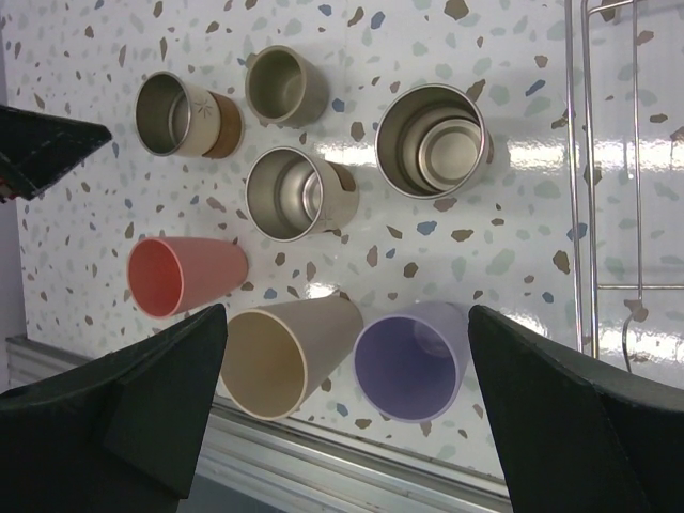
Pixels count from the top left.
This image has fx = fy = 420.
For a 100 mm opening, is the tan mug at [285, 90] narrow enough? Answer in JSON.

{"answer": true}

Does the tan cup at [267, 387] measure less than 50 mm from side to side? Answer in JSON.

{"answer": false}

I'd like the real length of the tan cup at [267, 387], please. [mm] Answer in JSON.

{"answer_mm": 120}

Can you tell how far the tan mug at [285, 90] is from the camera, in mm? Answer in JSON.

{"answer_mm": 413}

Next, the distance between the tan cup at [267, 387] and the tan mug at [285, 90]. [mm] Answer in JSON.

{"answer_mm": 281}

